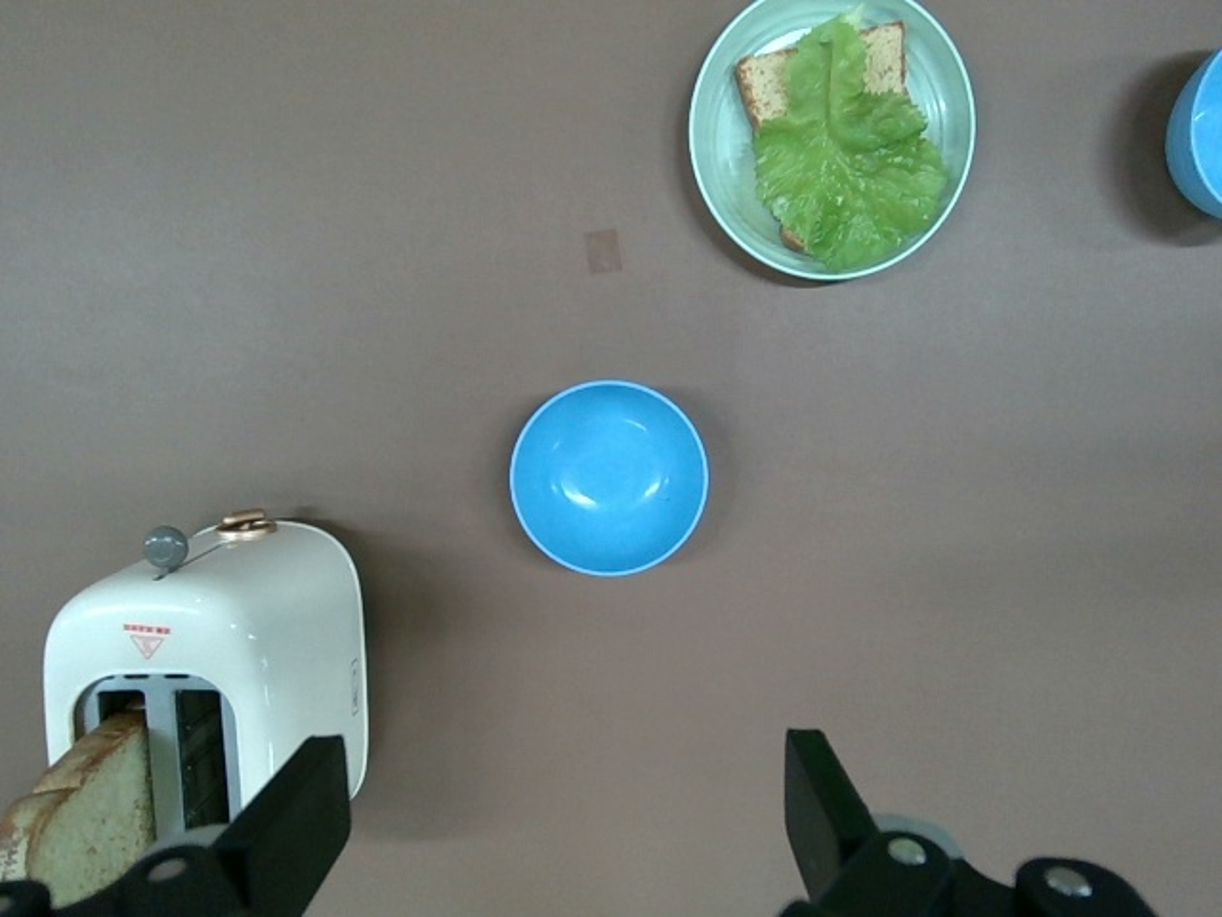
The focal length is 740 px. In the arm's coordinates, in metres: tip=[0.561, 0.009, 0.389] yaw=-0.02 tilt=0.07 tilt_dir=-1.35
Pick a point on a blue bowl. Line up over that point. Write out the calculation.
Blue bowl: at (608, 478)
Where the gripper would land: (594, 469)
Gap right in the image ≈ 0.010 m
Gap up in the image ≈ -0.007 m
Image right, in the arm's axes = (cos(yaw), sin(yaw)) = (cos(-0.02), sin(-0.02)) = (1.000, -0.020)
Image up, in the arm's axes = (-sin(yaw), cos(yaw)) = (0.020, 1.000)
Move = gap right × image right + gap up × image up = 0.010 × (1.000, -0.020) + (-0.007) × (0.020, 1.000) = (0.010, -0.007) m
Target = tip + move = (0.561, 0.009) + (0.010, -0.007) = (0.571, 0.002) m
Length of the move = √(0.010² + (-0.007)²) = 0.012 m
Lined up before moving (within 0.02 m)? 0.012 < 0.02, so yes
